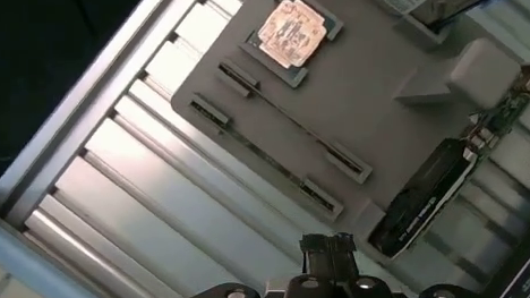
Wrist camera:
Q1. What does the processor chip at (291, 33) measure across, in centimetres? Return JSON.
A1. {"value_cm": 4.4}

